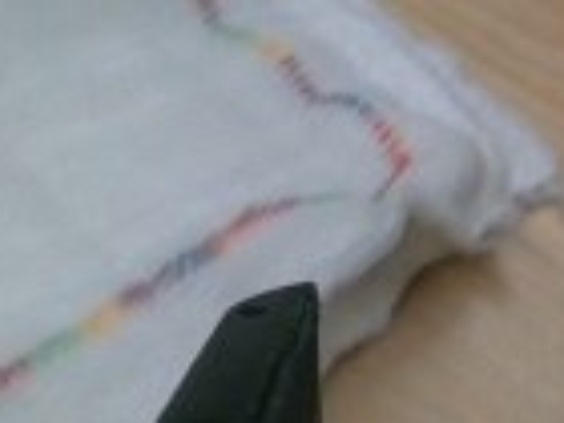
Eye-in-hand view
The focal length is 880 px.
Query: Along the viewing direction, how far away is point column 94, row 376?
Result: ~0.154 metres.
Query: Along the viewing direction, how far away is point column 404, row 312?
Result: ~0.171 metres.
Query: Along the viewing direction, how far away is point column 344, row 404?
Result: ~0.161 metres.
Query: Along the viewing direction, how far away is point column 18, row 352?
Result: ~0.161 metres.
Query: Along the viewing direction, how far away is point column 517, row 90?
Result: ~0.199 metres.
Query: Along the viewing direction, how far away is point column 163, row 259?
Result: ~0.167 metres.
